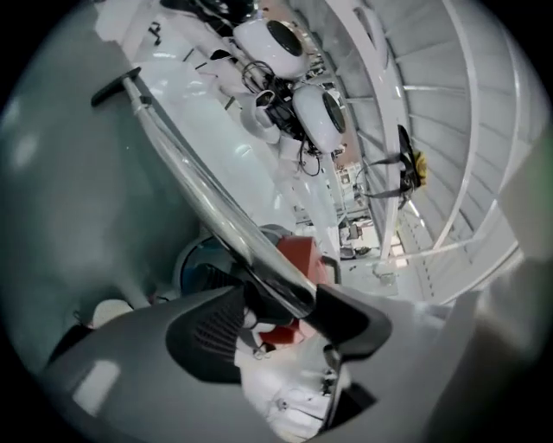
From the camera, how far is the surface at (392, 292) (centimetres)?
242.6 cm
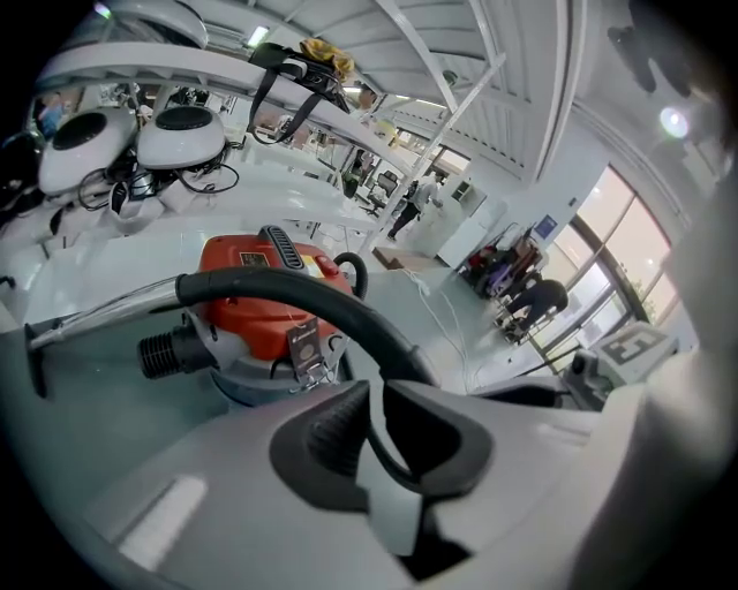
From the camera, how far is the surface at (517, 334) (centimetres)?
229.2 cm
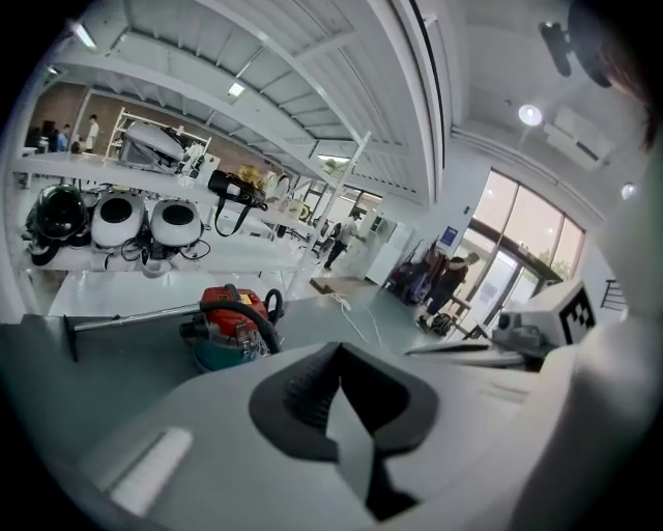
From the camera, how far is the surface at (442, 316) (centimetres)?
255.2 cm
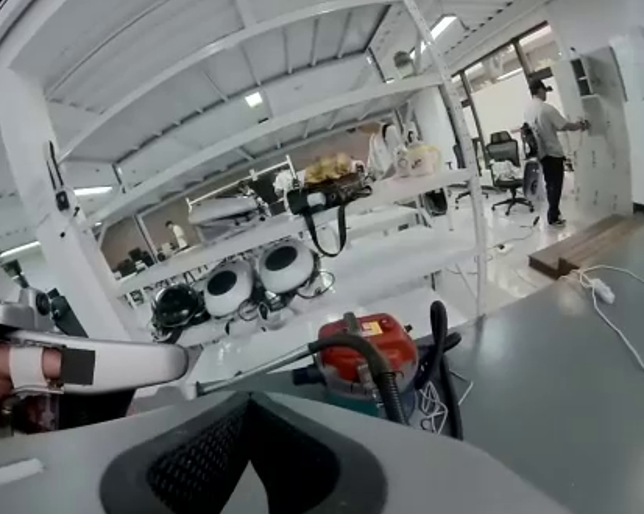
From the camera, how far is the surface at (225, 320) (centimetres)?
110.2 cm
